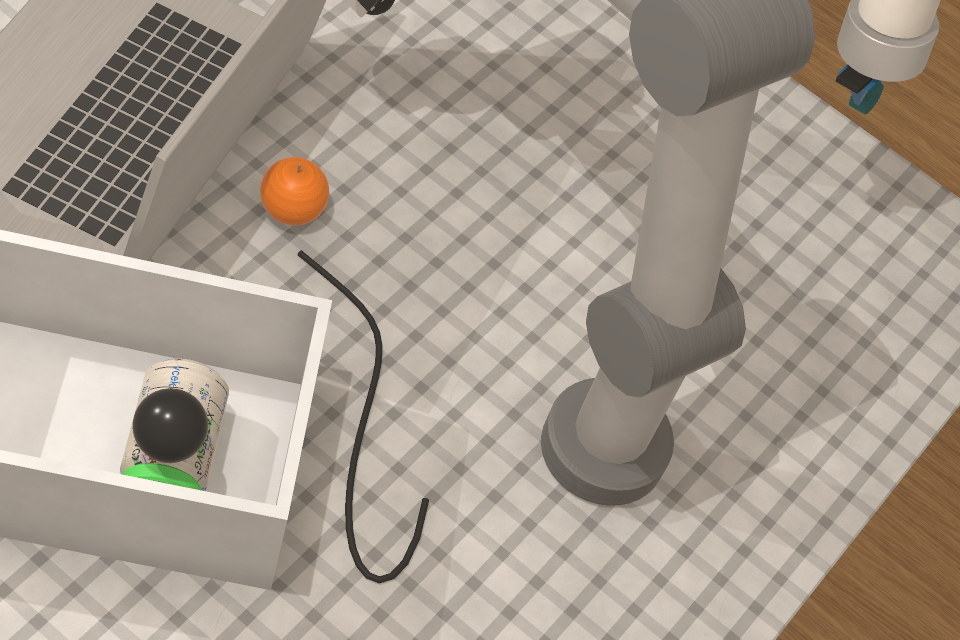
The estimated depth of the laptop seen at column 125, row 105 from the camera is 168 cm.
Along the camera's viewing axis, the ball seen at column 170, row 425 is 138 cm out.
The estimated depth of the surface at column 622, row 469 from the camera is 154 cm.
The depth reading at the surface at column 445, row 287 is 165 cm.
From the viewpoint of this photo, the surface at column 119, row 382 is 153 cm away.
